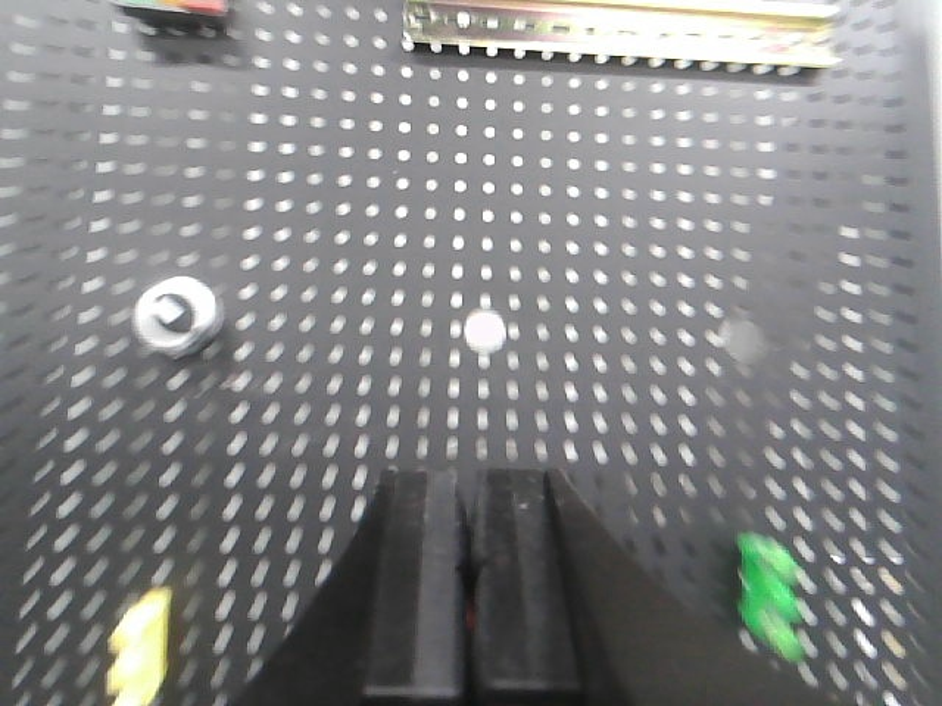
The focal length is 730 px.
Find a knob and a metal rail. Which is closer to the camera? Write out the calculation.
Knob: pixel (178, 318), depth ≈ 35.8 cm
Metal rail: pixel (620, 28), depth ≈ 41.7 cm
Compare the depths: 35.8 < 41.7
Closer to the camera: knob
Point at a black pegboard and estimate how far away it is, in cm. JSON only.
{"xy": [589, 221], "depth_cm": 40.8}
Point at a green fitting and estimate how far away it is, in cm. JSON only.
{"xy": [769, 594], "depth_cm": 36.0}
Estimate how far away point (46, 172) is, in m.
0.390
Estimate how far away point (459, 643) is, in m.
0.074
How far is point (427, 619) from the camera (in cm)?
7.6
